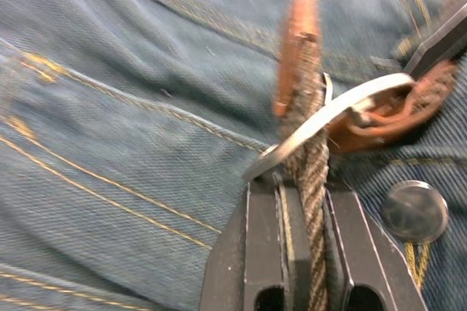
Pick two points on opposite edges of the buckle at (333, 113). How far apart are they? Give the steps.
True size ≈ 4.4 cm
Edge pixels: (253, 162), (402, 73)
Size in the image = sqrt((402 - 253)^2 + (162 - 73)^2) = 174 px
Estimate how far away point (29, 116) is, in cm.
11.1
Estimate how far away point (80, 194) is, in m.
0.097
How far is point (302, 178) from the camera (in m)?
0.074
